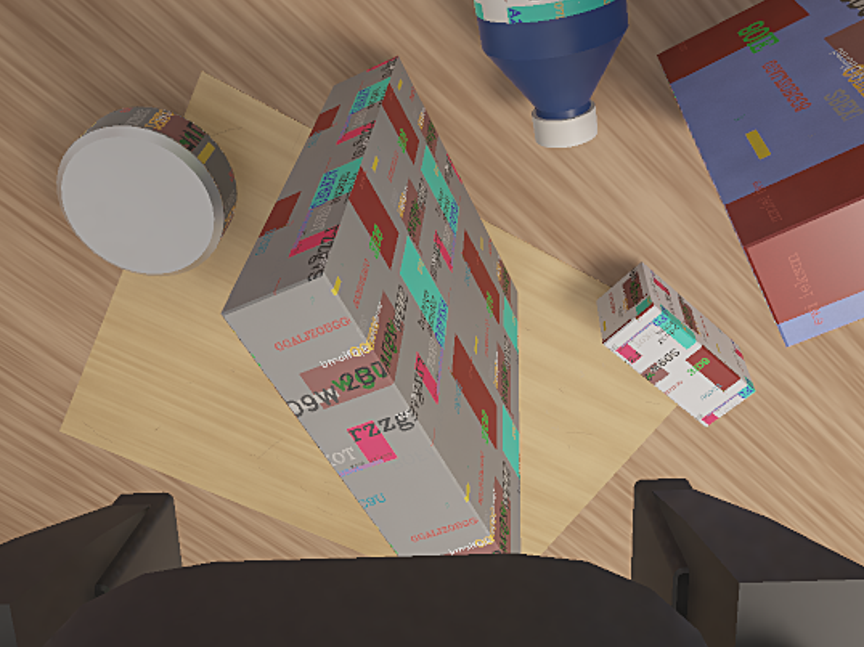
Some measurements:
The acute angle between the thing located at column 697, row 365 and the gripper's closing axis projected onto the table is 42°.
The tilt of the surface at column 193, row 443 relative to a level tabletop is 0°.
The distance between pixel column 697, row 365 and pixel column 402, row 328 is 22.7 centimetres.
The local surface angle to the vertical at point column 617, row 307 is 0°.
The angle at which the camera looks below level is 56°.
